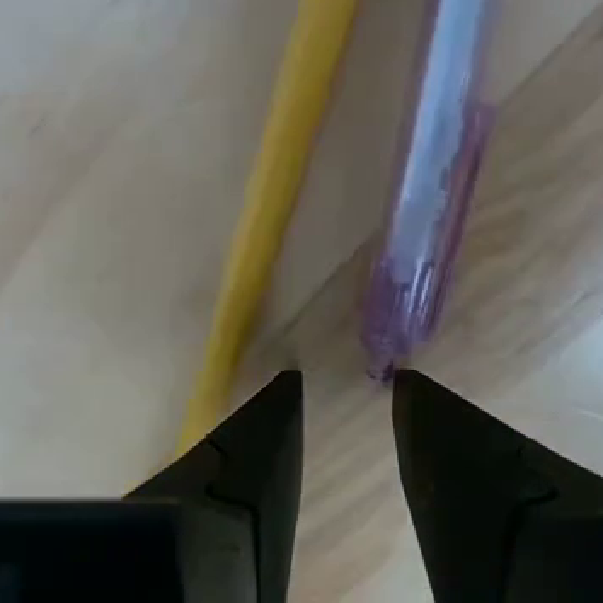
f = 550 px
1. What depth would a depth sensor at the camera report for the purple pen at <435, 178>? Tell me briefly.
Approximately 0.090m.
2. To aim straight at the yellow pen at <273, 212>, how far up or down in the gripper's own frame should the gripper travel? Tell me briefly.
Around 0.038m up, I think.
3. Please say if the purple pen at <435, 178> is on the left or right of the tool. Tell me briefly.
Right, that's it.
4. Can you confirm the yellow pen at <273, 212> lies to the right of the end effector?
No.
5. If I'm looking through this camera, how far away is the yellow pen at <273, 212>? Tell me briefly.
Close to 0.092m.
